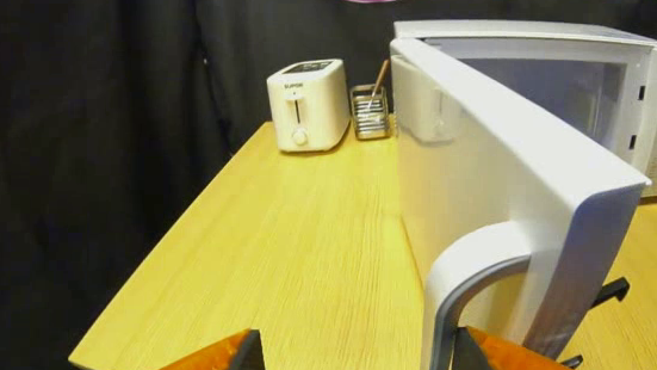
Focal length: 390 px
The spot at (488, 259) is how far from the camera, in millimeters? A rough figure will do. -> around 119 mm
Order the spot at (447, 318) and the spot at (63, 69) by distance to the camera: which is closest? -> the spot at (447, 318)
For this image, determine the depth of the spot at (421, 171). In millimeters, please. A rough figure will do. -> around 299 mm
camera to the spot at (655, 273) longer than camera to the spot at (444, 99)? True or false? -> true
What is the distance between the camera and the spot at (614, 269), in millimeters? A rough figure will do. -> around 314 mm
Estimate the real-world distance between the spot at (63, 69) and the spot at (614, 269). In millimeters, please. A rough figure will do. -> around 826 mm
